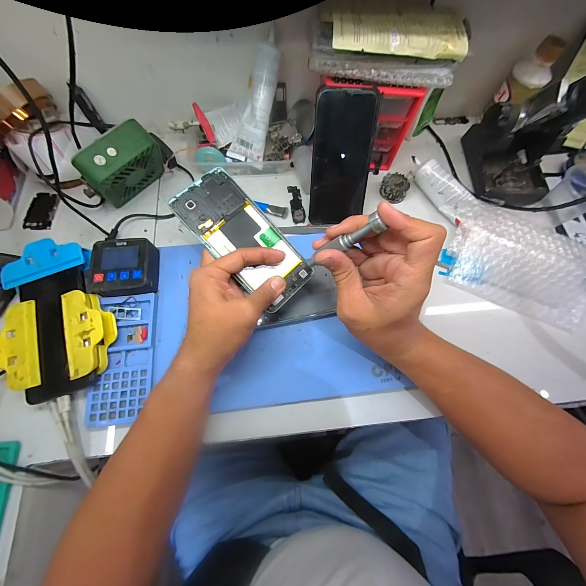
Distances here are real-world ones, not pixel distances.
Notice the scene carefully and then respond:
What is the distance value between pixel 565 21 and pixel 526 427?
0.529m

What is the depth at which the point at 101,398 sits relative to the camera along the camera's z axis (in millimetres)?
294

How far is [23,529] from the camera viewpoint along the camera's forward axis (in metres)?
0.275

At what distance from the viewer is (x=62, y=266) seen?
0.316 meters

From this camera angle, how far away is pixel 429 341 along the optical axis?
254 mm

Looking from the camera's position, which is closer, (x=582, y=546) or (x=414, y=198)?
(x=582, y=546)

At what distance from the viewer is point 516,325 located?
0.342m

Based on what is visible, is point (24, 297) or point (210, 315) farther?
point (24, 297)

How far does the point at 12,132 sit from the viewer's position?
34.2 cm

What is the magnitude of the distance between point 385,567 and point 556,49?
0.712m

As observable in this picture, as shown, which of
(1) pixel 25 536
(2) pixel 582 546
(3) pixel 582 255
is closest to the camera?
(2) pixel 582 546

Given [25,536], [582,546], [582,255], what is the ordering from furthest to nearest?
[582,255]
[25,536]
[582,546]

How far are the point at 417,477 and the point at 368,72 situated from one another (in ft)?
1.890

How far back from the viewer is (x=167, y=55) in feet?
1.170

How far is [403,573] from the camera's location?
30.0cm

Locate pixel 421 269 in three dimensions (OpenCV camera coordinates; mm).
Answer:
(100, -19, 202)

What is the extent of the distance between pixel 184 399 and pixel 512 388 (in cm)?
31.5

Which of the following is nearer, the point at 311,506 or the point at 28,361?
the point at 28,361

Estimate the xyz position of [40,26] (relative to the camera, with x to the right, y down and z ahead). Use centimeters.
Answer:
(-33.4, -35.4, 34.4)

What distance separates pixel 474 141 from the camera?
0.412m

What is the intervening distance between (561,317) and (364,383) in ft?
0.900

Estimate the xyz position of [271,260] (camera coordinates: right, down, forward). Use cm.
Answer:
(-2.3, -3.5, 27.8)

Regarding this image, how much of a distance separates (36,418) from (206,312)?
0.850ft
